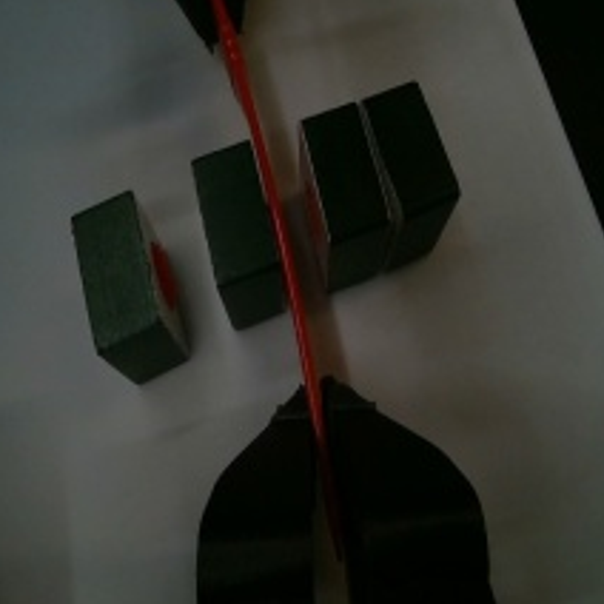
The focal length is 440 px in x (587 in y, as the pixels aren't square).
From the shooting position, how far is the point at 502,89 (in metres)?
0.169

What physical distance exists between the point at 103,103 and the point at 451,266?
0.468 feet

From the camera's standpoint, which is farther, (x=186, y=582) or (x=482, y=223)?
(x=482, y=223)

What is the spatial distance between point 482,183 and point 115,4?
16.4 centimetres

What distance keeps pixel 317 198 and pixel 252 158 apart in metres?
0.021

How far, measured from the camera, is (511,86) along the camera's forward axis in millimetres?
170

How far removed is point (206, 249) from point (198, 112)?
4.6 cm

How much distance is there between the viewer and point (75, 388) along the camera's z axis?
14.4cm

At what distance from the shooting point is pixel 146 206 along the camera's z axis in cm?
16.2

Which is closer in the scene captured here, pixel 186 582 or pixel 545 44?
pixel 186 582

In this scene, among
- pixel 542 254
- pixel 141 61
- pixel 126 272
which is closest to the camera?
pixel 126 272

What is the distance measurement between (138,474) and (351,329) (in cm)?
7.5

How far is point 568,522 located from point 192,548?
0.110 m

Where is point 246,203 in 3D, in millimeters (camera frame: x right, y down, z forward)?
(-15, -20, 122)

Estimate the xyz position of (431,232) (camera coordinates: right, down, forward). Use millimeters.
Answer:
(40, -16, 134)

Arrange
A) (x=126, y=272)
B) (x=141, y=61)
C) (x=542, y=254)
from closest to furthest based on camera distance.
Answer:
(x=126, y=272) < (x=542, y=254) < (x=141, y=61)

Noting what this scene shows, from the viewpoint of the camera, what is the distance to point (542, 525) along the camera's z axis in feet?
0.409

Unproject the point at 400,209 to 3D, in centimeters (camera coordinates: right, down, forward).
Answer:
(2.7, -1.9, 12.0)

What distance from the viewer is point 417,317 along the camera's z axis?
0.145m

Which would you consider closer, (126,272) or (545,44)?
(126,272)

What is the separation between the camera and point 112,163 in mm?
169

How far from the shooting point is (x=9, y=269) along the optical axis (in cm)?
15.8

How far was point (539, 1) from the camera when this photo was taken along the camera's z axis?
18.1 centimetres
